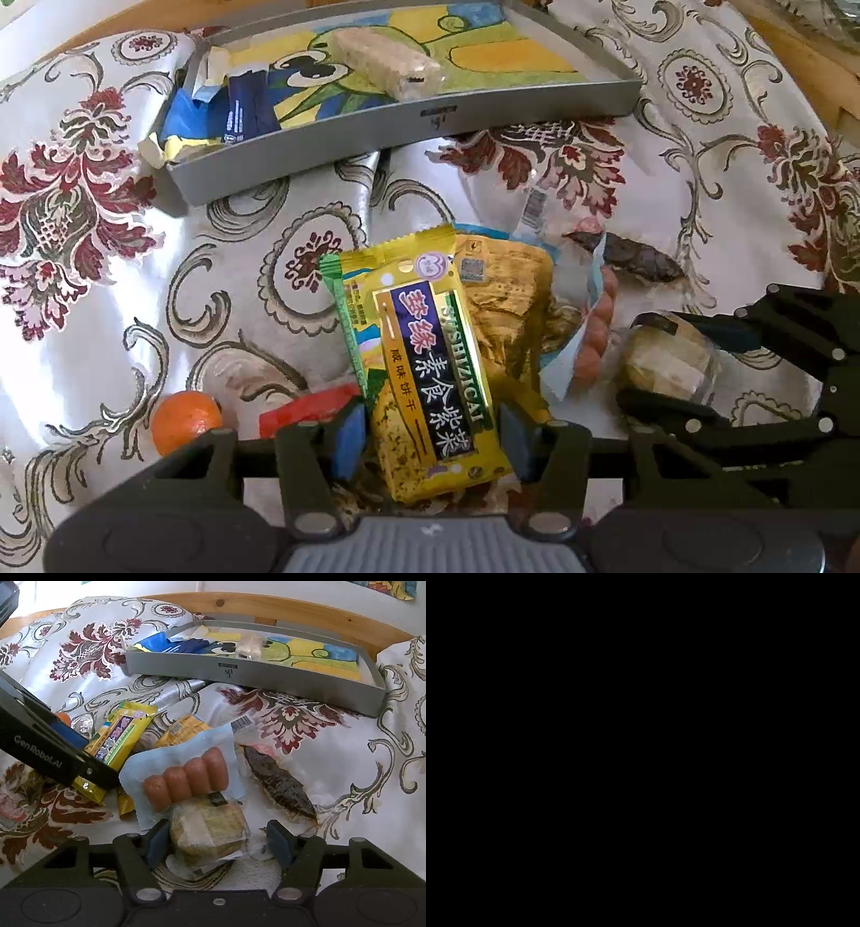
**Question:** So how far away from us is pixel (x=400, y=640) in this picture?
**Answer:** about 33.1 centimeters

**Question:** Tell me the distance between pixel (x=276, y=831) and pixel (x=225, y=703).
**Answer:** about 18.3 centimeters

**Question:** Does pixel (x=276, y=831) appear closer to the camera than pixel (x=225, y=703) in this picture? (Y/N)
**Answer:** Y

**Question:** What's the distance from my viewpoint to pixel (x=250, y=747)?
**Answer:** about 21.0 centimeters

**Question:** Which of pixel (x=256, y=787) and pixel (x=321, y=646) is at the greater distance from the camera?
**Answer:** pixel (x=321, y=646)

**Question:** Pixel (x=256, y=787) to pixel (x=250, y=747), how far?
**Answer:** about 3.7 centimeters

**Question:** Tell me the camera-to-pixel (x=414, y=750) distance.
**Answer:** about 17.9 centimeters

